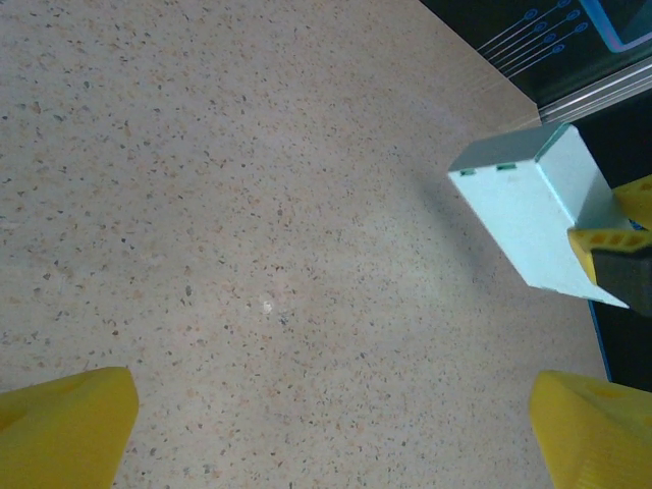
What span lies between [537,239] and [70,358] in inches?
12.74

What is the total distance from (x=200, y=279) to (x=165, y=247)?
1.01 inches

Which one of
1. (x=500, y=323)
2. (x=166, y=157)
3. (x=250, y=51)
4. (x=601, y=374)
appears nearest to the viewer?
(x=166, y=157)

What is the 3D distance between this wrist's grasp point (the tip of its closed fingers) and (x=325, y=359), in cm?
17.6

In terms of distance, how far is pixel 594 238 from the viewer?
268mm

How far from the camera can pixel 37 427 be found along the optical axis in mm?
65

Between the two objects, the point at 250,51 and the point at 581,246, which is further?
the point at 250,51

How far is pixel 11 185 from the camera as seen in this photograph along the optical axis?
17.2 cm

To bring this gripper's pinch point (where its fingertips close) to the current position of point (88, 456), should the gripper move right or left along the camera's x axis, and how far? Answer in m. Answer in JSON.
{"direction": "left", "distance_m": 0.048}

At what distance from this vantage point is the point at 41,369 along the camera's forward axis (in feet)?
0.54

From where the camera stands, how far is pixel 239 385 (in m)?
0.22

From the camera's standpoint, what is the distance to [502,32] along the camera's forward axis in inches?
23.53

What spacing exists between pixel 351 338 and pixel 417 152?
22.4 cm

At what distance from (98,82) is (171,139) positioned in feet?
0.15

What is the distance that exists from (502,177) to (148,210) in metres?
0.25

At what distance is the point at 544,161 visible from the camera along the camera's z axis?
26.8 centimetres

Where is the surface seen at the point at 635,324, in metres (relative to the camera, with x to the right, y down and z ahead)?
(0.527, 0.137, 0.669)

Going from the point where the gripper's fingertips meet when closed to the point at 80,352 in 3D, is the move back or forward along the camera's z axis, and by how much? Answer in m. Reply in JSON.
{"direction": "forward", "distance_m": 0.081}

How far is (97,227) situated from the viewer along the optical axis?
191 mm

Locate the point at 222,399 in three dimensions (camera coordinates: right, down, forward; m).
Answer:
(-0.055, 0.083, 0.210)

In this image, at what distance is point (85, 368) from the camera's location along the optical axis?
0.569 feet

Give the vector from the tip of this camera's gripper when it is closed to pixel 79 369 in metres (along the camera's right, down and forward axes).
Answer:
(-0.109, 0.021, 0.079)

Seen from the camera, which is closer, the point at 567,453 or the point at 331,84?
the point at 567,453

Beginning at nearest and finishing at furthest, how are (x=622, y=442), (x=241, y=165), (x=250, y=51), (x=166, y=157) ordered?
1. (x=622, y=442)
2. (x=166, y=157)
3. (x=241, y=165)
4. (x=250, y=51)

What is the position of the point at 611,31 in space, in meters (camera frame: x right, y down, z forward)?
(0.447, -0.333, 0.615)

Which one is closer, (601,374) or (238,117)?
(238,117)

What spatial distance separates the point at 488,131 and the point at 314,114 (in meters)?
0.35
